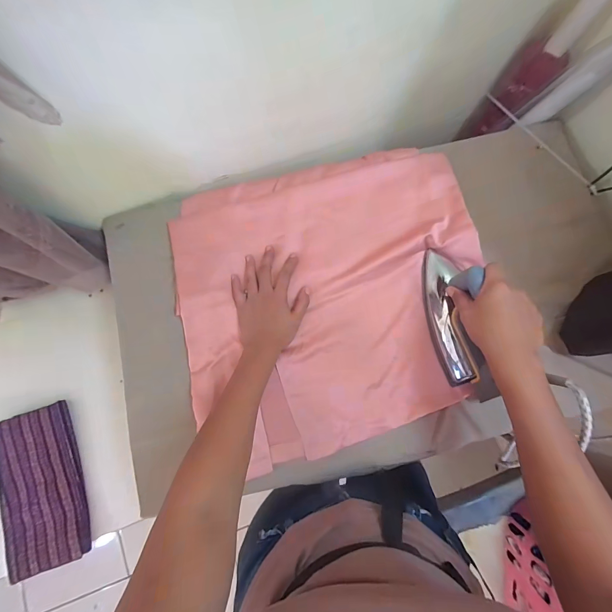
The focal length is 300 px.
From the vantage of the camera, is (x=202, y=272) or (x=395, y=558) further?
(x=202, y=272)

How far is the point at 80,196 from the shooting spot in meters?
0.459

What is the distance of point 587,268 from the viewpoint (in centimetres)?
48.2

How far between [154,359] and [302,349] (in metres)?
0.244

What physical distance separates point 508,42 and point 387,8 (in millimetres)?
219

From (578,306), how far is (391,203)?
0.322 meters

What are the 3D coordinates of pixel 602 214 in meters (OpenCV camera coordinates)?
(0.491, -0.151, 0.495)

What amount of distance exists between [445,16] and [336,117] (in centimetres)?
22.7

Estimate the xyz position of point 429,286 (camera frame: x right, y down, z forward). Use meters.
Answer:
(0.191, -0.030, 0.465)

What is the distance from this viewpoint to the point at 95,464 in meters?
0.574

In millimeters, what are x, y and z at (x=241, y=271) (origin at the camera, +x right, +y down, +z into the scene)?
(-105, -57, 486)

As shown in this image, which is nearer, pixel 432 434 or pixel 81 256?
pixel 432 434

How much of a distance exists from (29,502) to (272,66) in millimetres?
854

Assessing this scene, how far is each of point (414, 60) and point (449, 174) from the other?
21.1 centimetres

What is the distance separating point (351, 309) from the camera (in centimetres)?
46.0

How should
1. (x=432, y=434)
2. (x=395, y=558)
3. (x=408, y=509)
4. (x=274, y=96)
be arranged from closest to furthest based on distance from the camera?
1. (x=395, y=558)
2. (x=408, y=509)
3. (x=432, y=434)
4. (x=274, y=96)

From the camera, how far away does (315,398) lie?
17.57 inches

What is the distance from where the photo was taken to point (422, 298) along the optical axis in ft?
1.535

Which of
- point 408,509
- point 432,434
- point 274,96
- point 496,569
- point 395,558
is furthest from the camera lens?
point 496,569

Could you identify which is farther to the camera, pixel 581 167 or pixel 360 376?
pixel 581 167

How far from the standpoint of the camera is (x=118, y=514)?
57.6 centimetres

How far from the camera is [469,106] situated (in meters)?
0.574

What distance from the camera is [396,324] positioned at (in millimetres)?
460
